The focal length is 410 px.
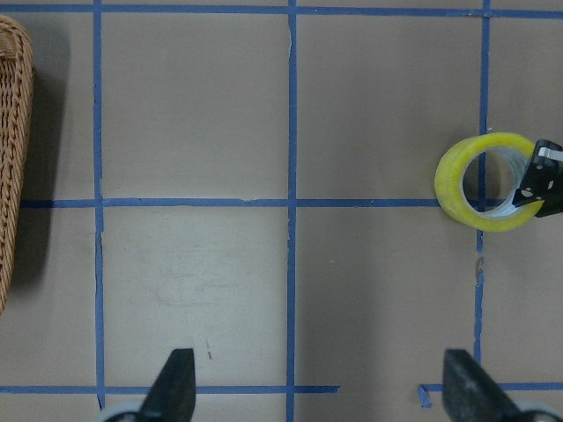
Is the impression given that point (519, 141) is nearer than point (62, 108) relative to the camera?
Yes

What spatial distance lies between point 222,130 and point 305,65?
13.1cm

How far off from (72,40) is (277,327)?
43.5 centimetres

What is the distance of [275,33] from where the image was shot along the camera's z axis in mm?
505

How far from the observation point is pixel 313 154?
51.1 centimetres

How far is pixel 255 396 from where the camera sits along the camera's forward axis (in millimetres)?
519

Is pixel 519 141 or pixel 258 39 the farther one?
pixel 258 39

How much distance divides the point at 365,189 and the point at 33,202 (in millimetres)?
412

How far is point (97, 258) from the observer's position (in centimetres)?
51.0

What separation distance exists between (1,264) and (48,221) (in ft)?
0.264

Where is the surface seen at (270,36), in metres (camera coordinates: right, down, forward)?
(-0.014, -0.215, 0.505)

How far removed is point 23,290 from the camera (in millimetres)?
509

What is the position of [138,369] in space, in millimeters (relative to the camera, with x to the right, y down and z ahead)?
(-180, 200, 515)

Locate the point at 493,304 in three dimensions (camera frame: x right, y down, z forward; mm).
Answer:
(272, 120, 521)

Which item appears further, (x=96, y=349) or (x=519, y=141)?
(x=96, y=349)

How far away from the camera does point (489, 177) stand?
516 millimetres

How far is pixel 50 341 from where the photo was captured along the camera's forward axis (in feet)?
1.679

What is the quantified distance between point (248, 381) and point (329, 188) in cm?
26.6

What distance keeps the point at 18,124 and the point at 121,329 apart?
0.867 feet

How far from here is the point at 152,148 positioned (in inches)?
19.95

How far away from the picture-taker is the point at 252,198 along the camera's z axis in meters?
0.511
